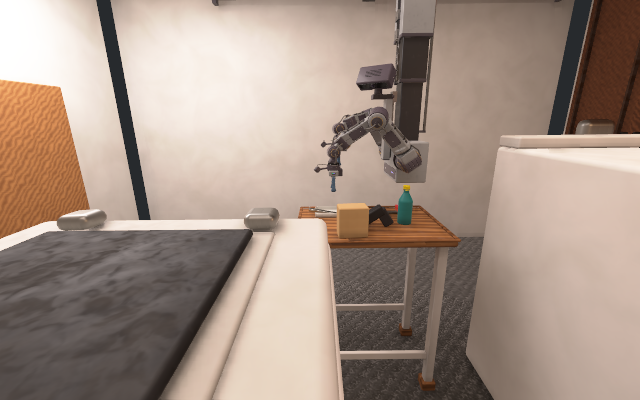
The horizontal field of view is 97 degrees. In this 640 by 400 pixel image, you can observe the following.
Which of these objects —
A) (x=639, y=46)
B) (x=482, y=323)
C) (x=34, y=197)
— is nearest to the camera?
(x=482, y=323)

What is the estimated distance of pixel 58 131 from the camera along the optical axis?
202.1 cm

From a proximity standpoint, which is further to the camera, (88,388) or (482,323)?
(482,323)

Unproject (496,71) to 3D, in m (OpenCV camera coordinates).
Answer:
(1.781, -1.297, 2.856)

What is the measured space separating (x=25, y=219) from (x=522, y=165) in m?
2.787

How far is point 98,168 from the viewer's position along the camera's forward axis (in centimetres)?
251.1

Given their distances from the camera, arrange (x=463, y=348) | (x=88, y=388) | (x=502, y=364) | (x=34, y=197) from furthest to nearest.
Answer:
(x=34, y=197), (x=463, y=348), (x=502, y=364), (x=88, y=388)

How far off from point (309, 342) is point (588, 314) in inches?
41.43

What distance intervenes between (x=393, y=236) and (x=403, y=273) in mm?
1476

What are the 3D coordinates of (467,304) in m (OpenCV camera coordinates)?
(1.111, 0.787, 2.132)

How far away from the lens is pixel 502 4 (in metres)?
2.695

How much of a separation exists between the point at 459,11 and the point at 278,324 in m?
3.363

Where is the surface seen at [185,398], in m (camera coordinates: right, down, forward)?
(-0.121, 0.179, 0.255)

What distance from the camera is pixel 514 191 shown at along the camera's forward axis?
1.233m

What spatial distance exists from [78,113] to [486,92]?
12.308ft

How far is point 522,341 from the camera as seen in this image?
119.4 cm

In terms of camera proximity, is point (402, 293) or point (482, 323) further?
point (402, 293)

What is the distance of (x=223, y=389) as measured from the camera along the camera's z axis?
0.898ft

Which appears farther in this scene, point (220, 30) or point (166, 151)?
point (166, 151)

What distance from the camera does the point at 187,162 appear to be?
3097mm

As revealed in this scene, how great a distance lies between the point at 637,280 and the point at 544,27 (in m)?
3.052

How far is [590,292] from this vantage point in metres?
0.890

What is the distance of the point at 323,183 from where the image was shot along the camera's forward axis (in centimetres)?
316.6
